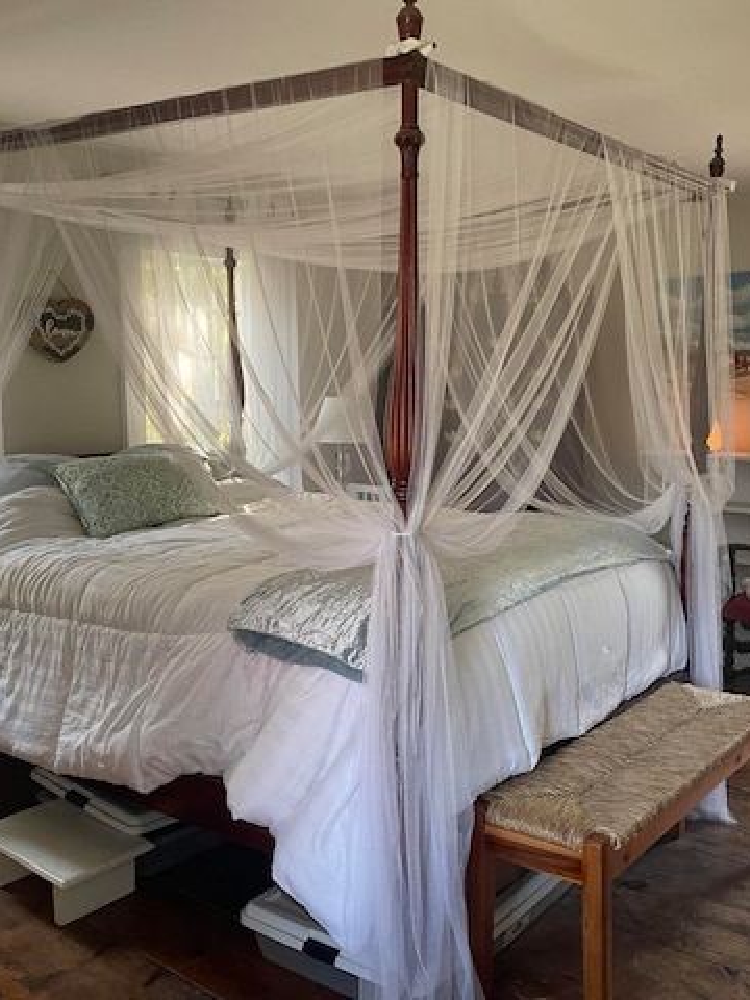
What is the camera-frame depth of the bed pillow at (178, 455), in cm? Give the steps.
Edges: (127, 446), (226, 478)
Physical size across the view: about 27.1 cm
Apparent size = sqrt((226 - 127)^2 + (478 - 446)^2) = 104 px
Focal length: about 1000 px
Depth = focal length * physical size / apparent size = 1000 * 27.1 / 104 = 260.6 cm
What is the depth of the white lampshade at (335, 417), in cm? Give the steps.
Edges: (335, 396), (335, 444)
Physical size across the view: about 11.6 cm
Apparent size = 444 - 396 = 48 px
Depth = focal length * physical size / apparent size = 1000 * 11.6 / 48 = 241.7 cm
